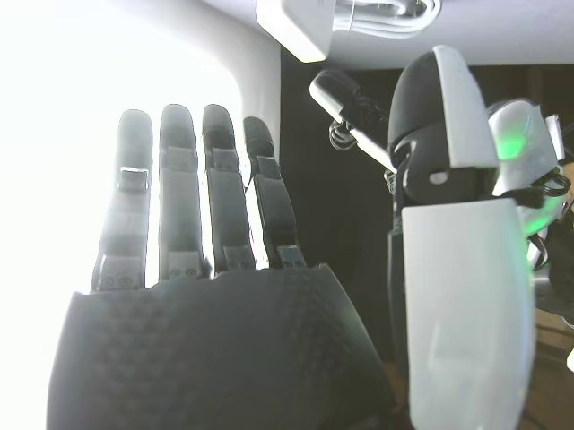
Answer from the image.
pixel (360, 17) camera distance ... 329mm.
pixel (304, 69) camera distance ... 640mm.
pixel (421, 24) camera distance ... 328mm.
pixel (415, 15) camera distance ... 329mm.
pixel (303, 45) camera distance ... 234mm.
